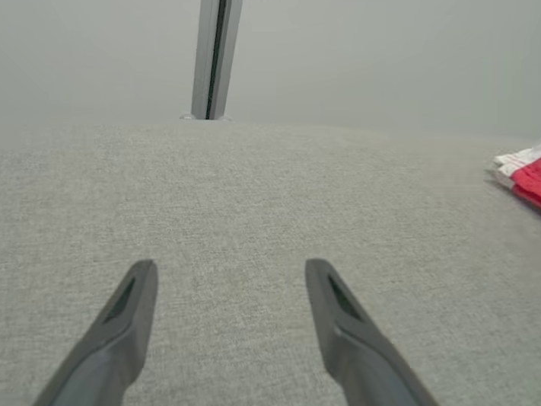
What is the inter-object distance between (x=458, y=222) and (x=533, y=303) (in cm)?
7.3

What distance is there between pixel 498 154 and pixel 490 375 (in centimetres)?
34.8

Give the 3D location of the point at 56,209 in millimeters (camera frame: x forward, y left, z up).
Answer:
(199, 118, -3)

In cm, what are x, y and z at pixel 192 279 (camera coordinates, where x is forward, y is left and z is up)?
(17.7, 3.8, -3.6)

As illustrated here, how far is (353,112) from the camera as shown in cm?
83.0

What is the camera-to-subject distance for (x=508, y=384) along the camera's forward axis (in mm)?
171

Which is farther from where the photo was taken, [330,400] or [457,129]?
[457,129]

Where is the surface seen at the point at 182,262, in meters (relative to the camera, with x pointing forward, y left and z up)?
(0.185, 0.044, -0.030)

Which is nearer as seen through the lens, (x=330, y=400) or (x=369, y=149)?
(x=330, y=400)

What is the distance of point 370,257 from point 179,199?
0.12 m

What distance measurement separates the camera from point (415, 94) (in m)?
0.85

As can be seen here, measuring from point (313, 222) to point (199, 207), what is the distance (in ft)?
0.23

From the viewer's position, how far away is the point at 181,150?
0.29 metres

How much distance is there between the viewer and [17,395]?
117mm

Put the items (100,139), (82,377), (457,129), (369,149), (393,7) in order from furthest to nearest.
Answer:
(457,129), (393,7), (369,149), (100,139), (82,377)

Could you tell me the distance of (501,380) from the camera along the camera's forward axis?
0.561ft

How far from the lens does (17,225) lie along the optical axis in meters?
0.18

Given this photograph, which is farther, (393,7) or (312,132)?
(393,7)

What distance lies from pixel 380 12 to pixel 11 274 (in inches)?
29.12

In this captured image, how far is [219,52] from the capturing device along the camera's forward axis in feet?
2.16

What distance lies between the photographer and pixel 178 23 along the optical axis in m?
0.60

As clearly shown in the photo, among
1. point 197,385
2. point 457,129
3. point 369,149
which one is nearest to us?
point 197,385

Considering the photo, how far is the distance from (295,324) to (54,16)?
0.58 m
